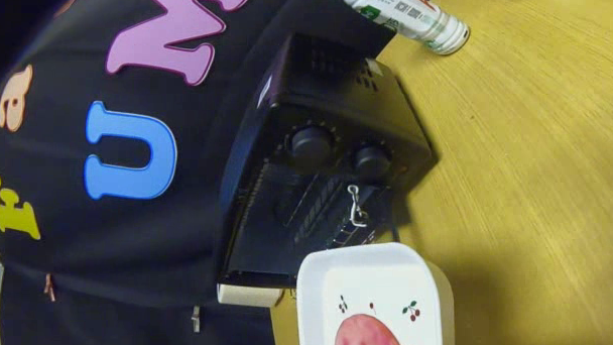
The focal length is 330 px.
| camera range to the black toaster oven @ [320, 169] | 13.2 in. |
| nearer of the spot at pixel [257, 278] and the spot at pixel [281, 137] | The spot at pixel [281, 137]. |
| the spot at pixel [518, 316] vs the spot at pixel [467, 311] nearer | The spot at pixel [518, 316]. |
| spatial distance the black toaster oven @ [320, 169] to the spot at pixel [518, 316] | 9.6 in. |
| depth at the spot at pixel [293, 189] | 14.2 in. |
